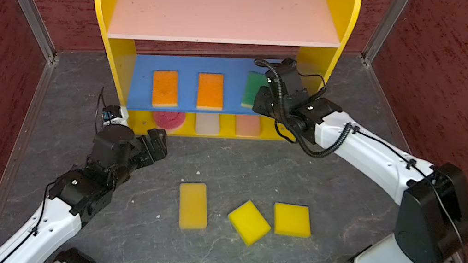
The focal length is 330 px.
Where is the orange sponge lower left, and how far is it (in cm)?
(209, 86), 93.7 cm
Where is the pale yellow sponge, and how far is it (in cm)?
(192, 198), 87.9 cm
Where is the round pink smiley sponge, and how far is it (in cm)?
(169, 120), 99.8 cm
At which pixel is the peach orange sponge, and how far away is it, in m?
(245, 125), 1.001 m
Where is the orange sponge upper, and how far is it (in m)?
(165, 84), 0.939 m
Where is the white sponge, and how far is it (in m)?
(207, 124), 0.996 m
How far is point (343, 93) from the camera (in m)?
1.14
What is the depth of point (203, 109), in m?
0.91
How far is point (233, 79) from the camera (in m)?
0.97
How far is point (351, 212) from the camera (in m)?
0.87
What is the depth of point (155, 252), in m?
0.81
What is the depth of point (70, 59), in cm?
122.3
